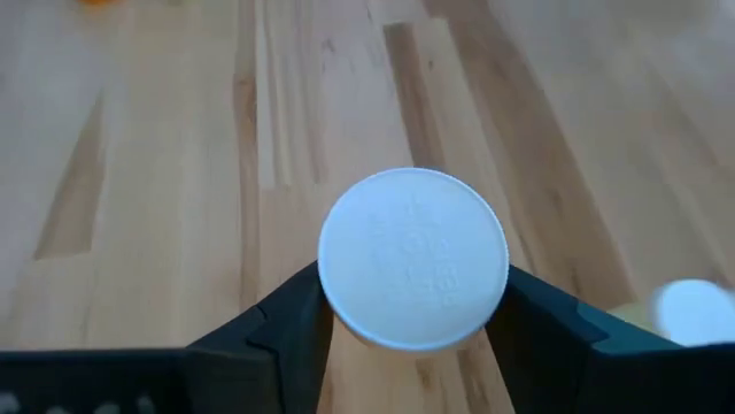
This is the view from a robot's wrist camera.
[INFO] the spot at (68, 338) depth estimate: 18.0 centimeters
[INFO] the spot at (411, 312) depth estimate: 7.8 centimeters
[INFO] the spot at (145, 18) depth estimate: 27.3 centimeters
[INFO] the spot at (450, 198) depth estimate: 8.8 centimeters
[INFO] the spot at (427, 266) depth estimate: 8.2 centimeters
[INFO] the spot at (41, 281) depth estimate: 19.3 centimeters
